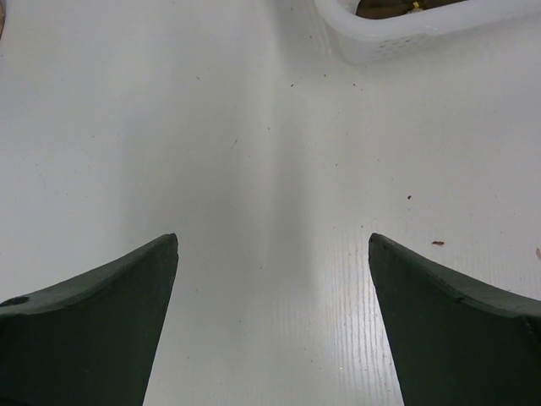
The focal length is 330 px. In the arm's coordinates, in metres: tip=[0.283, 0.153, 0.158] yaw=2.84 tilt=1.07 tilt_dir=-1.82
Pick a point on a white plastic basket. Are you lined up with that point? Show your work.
White plastic basket: pixel (365, 40)
Spot straight below the gripper: (289, 252)
Gap right in the image ≈ 0.055 m
Gap up in the image ≈ 0.129 m
Image right, in the arm's axes = (cos(yaw), sin(yaw)) = (cos(2.84), sin(2.84)) = (-0.955, 0.297)
Image up, in the arm's axes = (-sin(yaw), cos(yaw)) = (-0.297, -0.955)
Move = gap right × image right + gap up × image up = 0.055 × (-0.955, 0.297) + 0.129 × (-0.297, -0.955) = (-0.091, -0.107) m
Goal = tip + move = (0.283, 0.153) + (-0.091, -0.107) = (0.192, 0.046) m
Distance to move = √((-0.091)² + (-0.107)²) = 0.140 m
Lined up (within 0.02 m)? 0.140 ≥ 0.02, so no
